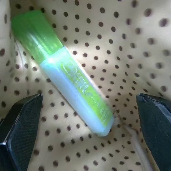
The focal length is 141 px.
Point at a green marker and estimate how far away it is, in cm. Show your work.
Location: (63, 72)
Opposite edges: (52, 82), (76, 63)
Span in the image = √((76 - 52)² + (82 - 63)²) = 31 px
Actual span ≈ 2.3 cm
Depth = focal length · actual span / span in the image = 141 · 2.3 / 31 = 10.5 cm
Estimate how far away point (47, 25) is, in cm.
9.0
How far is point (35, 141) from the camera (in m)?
0.09
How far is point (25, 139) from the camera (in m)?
0.07
